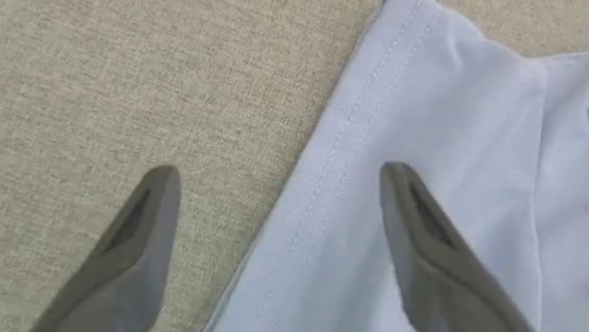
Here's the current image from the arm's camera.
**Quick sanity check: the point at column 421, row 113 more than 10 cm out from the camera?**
Yes

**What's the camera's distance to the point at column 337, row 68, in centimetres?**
19.2

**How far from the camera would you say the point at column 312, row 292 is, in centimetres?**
16.5

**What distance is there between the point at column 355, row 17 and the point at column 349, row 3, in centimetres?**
0.6

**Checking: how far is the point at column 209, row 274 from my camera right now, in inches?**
6.4

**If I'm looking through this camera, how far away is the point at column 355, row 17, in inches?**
7.9

